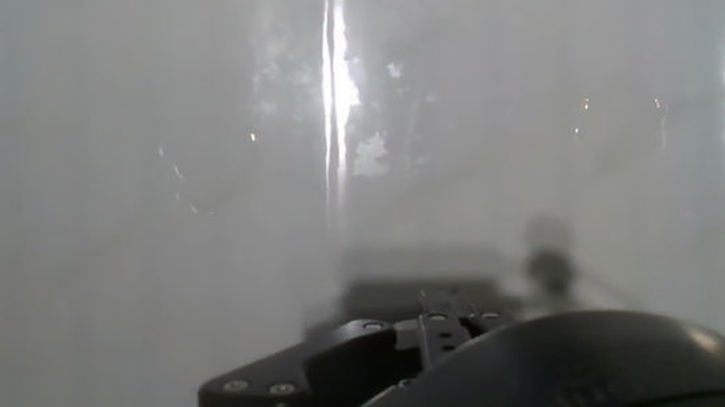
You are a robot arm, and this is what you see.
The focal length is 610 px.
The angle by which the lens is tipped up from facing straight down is 3 degrees.
